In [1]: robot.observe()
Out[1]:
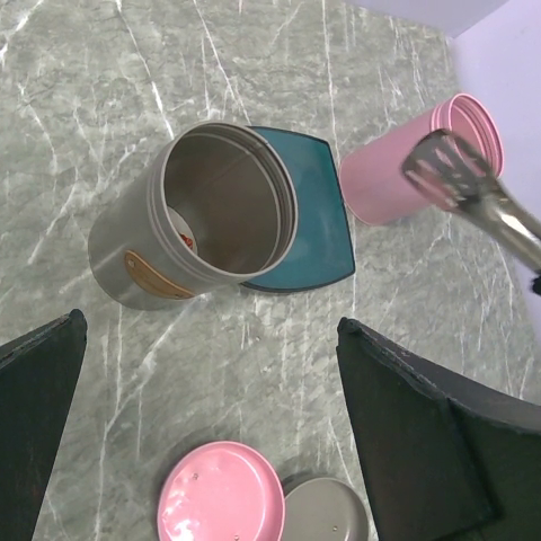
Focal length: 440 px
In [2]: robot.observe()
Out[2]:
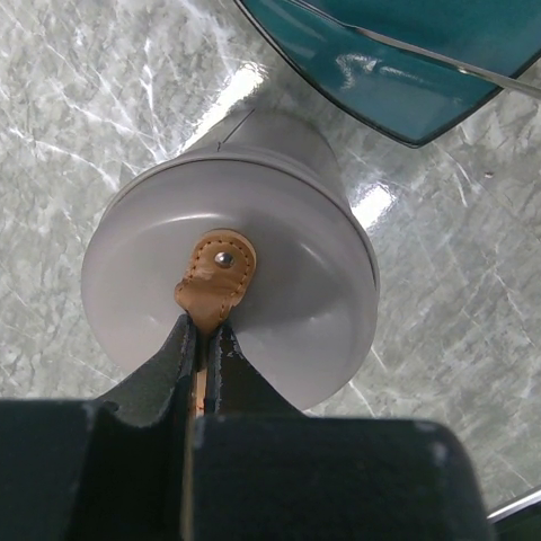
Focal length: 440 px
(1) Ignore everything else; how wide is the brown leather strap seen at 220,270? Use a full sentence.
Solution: To fit around the brown leather strap seen at 220,270, the fingers should spread 19 millimetres.
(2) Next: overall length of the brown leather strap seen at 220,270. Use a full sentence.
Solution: In the real world, the longest dimension of the brown leather strap seen at 220,270 is about 31 millimetres.
